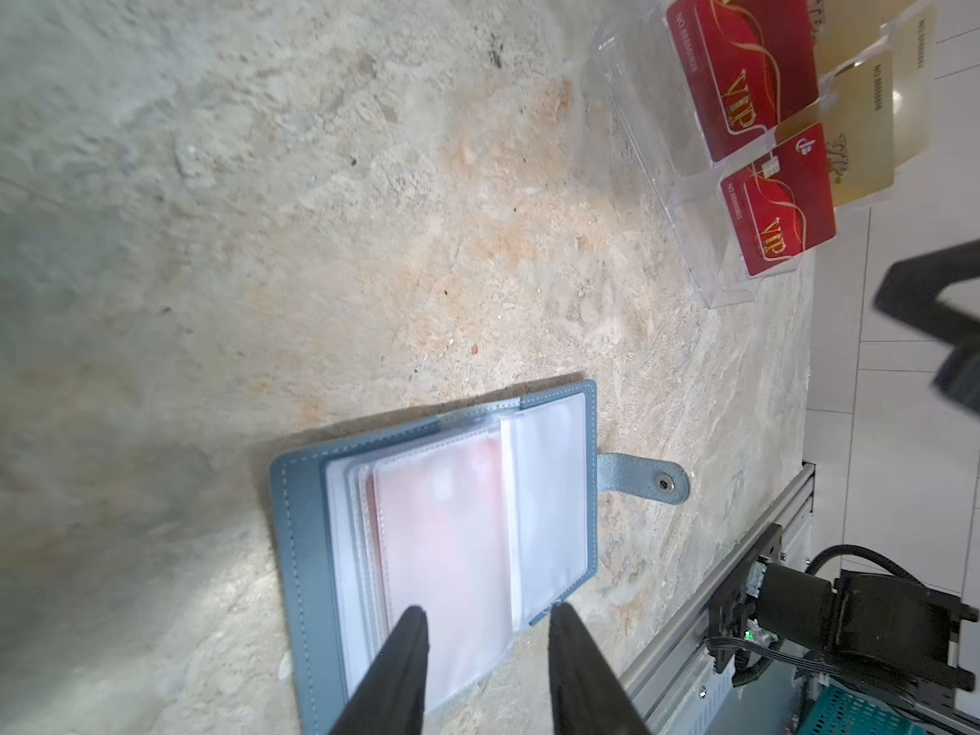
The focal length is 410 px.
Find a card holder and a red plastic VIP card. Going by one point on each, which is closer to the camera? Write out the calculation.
Card holder: at (440, 513), depth ≈ 14.5 cm
Red plastic VIP card: at (744, 44), depth ≈ 20.9 cm
Comparison: 14.5 < 20.9
Closer: card holder
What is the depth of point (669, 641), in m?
0.319
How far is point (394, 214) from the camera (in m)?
0.141
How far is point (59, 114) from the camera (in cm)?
8.8
